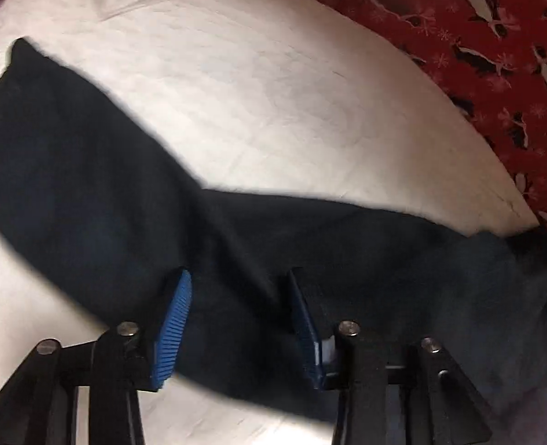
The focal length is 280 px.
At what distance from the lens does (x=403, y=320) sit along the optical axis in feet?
0.416

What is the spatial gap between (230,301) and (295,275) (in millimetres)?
33

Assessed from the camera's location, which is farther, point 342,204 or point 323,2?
point 323,2

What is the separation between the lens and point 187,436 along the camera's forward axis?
0.116m

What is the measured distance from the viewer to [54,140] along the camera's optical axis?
11.4 cm

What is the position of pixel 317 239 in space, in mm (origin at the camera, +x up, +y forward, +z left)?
(-9, 136, -22)

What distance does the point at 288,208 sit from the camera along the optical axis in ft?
0.453

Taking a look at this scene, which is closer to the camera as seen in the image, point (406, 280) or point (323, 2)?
point (406, 280)

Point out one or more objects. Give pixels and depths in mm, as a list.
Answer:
- white sheet (252, 95): 151 mm

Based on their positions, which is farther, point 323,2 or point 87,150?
point 323,2

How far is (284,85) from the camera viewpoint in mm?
156

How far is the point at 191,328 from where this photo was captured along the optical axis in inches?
4.57

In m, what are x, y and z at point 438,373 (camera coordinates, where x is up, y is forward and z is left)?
(-0.043, 0.062, -0.048)

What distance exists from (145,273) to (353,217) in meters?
0.105

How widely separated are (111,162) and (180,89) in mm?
61

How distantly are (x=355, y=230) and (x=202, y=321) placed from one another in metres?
0.086

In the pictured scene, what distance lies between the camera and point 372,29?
0.653 feet

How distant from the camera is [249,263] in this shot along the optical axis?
0.121 m
